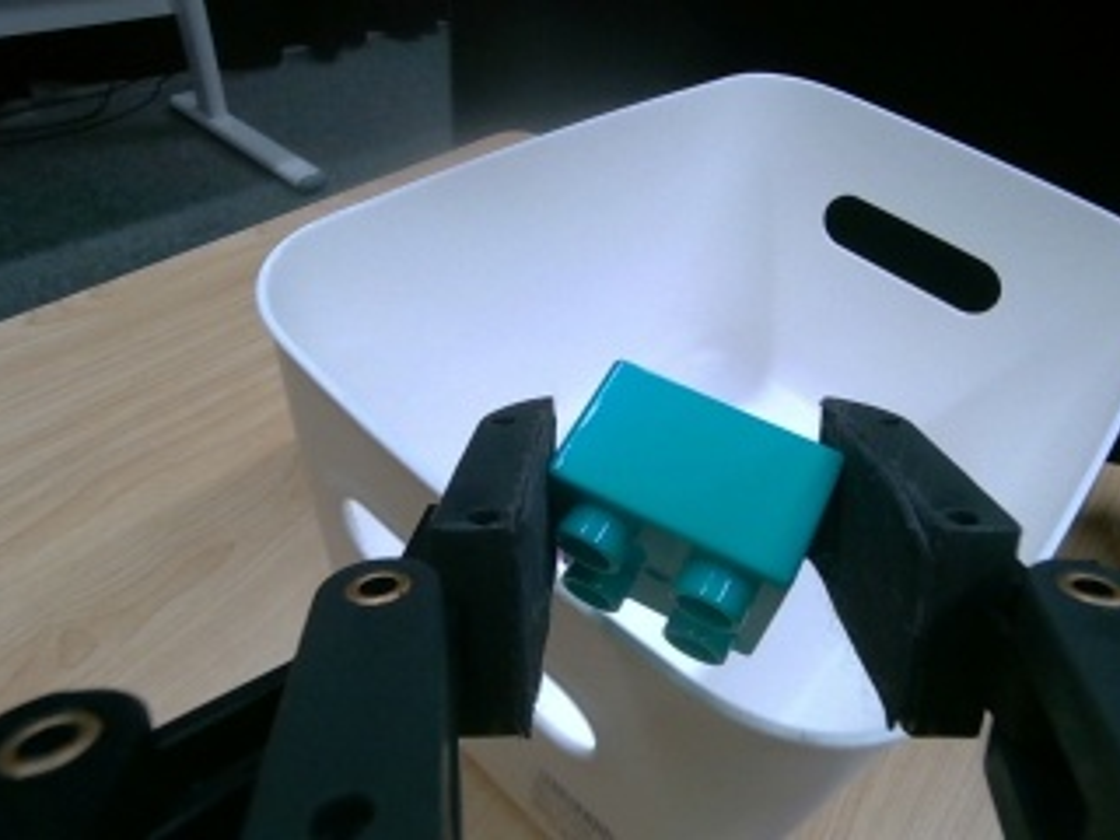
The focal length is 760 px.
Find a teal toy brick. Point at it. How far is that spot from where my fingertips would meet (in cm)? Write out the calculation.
Where the fingertips would meet: at (678, 471), depth ≈ 11.4 cm
Teal toy brick: at (691, 488), depth ≈ 9.0 cm
Forward = object depth − fingertip depth = 9.0 − 11.4 = -2.4 cm
Right of the fingertips ≈ 0.0 cm
Down from the fingertips ≈ 0.0 cm
Total distance = √(forward² + right² + down²) = √((-2.4)² + 0.0² + 0.0²) = 2.4 cm
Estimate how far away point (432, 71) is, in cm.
213.6
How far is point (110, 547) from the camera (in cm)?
28.2
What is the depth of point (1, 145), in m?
1.551
